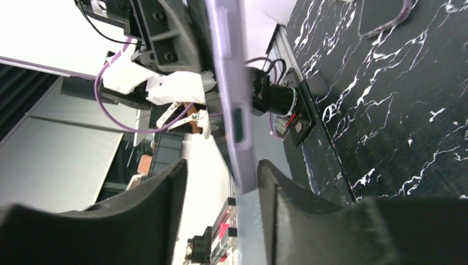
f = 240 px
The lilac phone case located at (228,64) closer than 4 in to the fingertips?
yes
